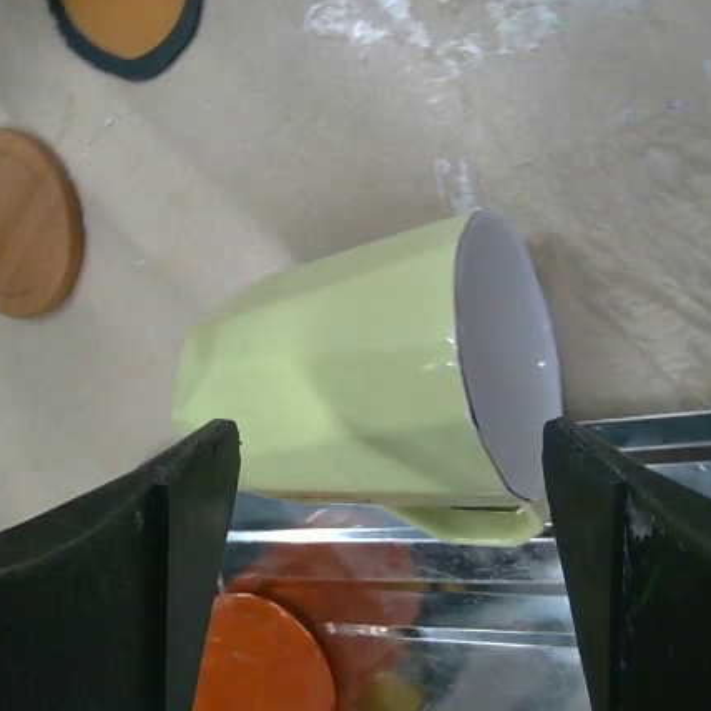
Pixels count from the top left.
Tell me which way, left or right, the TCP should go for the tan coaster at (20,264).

For the tan coaster at (20,264), it's left.

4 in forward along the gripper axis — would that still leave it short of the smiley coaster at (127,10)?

yes

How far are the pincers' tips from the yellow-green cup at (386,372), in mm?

16 mm away.

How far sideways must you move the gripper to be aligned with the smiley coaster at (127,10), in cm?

Probably 11.0 cm left.

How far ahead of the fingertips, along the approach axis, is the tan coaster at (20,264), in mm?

Around 152 mm forward.

